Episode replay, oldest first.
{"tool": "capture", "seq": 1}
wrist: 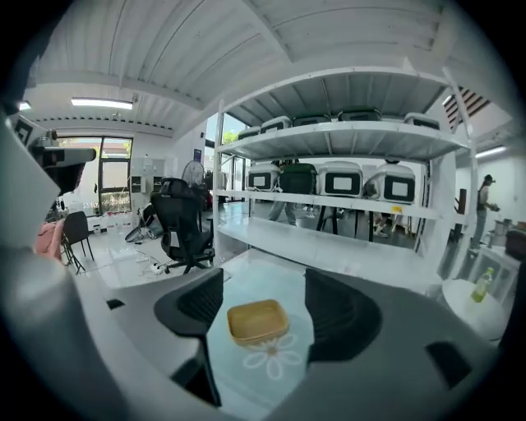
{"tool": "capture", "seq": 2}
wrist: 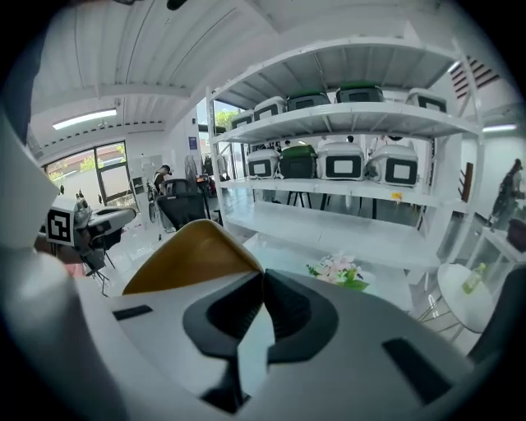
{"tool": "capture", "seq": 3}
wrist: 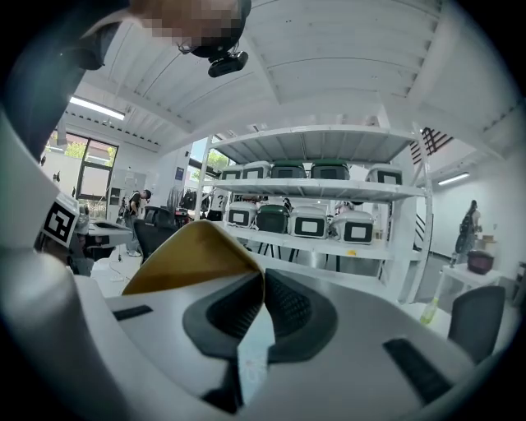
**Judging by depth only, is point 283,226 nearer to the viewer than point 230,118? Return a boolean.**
true

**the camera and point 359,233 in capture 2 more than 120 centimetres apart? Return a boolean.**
false

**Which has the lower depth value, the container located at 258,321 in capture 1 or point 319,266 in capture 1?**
the container located at 258,321 in capture 1

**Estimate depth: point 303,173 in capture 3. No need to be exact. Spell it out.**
ninety-seven centimetres

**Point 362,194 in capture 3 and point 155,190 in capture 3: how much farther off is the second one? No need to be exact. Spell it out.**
two hundred thirteen centimetres

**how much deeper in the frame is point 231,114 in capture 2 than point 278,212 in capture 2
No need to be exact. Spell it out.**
three hundred forty centimetres

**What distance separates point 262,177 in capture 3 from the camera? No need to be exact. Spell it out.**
one hundred nine centimetres

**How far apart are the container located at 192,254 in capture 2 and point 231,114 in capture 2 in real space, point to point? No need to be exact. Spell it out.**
six hundred forty-six centimetres

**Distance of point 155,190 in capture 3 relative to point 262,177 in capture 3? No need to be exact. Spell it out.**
three hundred seventy-six centimetres

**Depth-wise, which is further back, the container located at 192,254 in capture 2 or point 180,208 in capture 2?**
point 180,208 in capture 2

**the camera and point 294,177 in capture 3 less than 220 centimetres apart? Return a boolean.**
true

